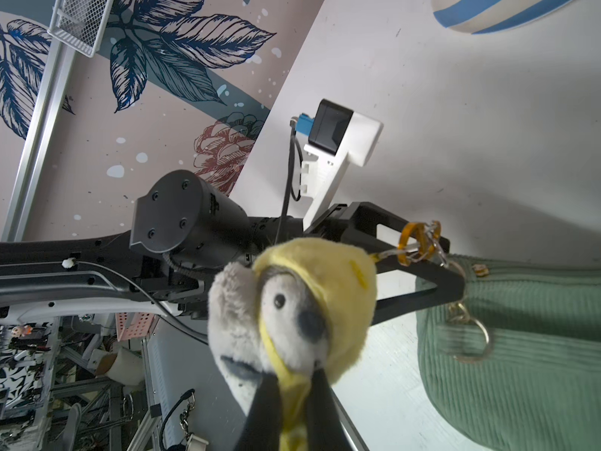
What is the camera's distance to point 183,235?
16.1cm

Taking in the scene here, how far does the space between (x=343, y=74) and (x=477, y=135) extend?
0.259 metres

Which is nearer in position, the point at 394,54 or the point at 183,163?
the point at 394,54

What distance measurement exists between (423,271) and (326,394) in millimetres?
112

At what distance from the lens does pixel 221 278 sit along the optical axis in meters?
0.089

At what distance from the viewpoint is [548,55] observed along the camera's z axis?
0.267 metres

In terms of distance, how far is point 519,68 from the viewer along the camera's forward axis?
0.281 m

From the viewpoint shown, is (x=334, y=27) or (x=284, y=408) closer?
(x=284, y=408)

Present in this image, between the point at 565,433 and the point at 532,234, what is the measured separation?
163 mm

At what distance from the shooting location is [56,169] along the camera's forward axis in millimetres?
498

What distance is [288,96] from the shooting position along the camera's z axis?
0.558 m

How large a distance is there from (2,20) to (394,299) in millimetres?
656

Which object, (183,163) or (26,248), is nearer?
(26,248)

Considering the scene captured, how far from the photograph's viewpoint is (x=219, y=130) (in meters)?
0.628

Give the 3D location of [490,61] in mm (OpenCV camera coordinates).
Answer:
(221, -180, 302)

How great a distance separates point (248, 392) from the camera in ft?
0.265

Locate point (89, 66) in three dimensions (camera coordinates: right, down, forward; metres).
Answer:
(-0.389, -0.273, 0.448)
